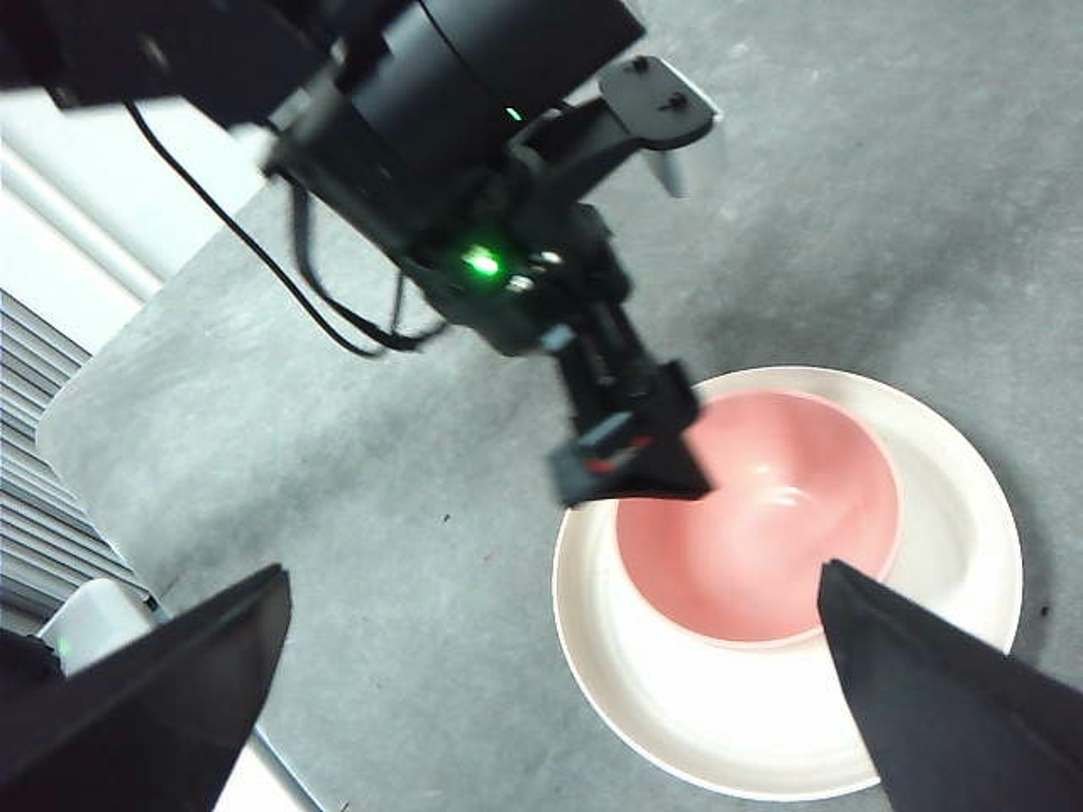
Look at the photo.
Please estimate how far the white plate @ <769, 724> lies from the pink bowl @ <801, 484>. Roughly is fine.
109 mm
